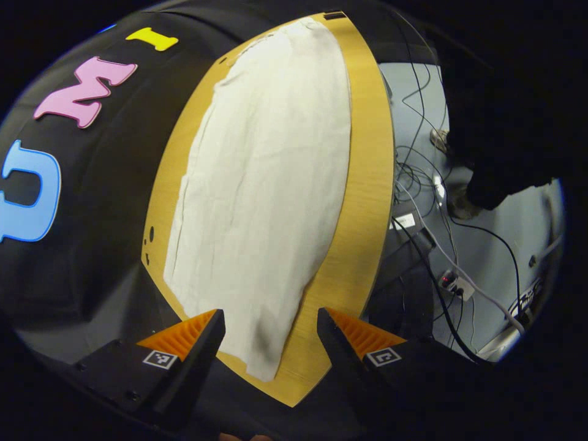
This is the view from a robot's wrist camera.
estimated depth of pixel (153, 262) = 47.4 cm
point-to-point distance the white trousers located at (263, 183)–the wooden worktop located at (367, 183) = 12.2 cm
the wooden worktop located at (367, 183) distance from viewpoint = 16.0 cm
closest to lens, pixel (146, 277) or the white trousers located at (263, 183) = The white trousers located at (263, 183)
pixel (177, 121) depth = 60.1 cm
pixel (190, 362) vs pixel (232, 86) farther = Pixel (232, 86)
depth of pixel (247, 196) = 24.1 cm
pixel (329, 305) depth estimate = 16.1 cm
